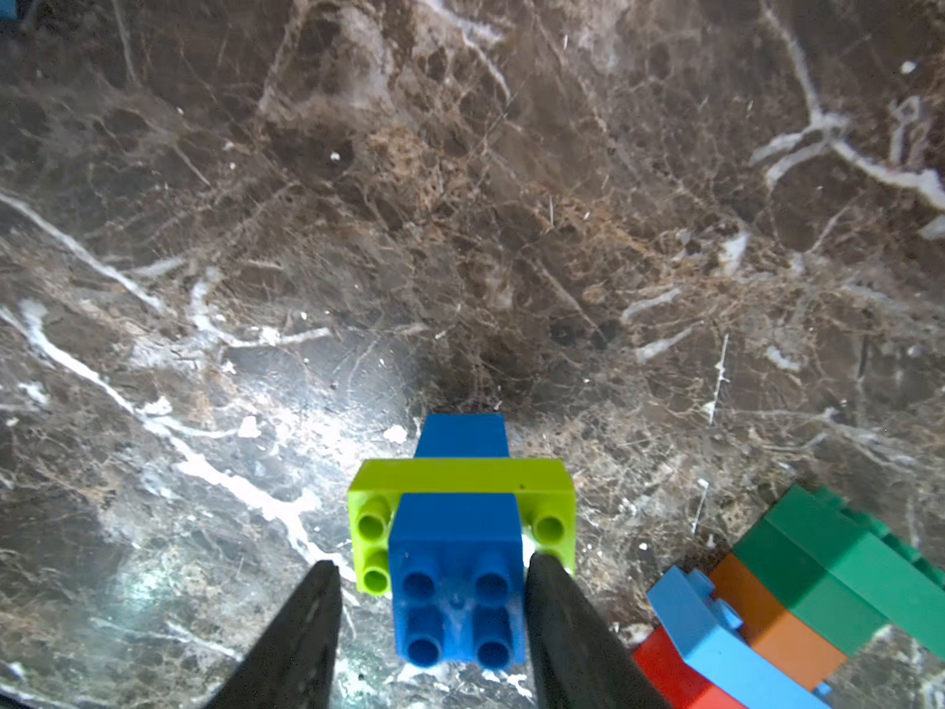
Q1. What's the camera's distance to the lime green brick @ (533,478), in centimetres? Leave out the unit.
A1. 11.2

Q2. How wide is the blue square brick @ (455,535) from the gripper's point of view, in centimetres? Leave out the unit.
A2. 3.0

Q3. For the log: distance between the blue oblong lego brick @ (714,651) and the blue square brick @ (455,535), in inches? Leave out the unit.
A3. 5.2

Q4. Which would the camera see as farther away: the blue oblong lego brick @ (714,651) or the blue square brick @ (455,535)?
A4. blue oblong lego brick

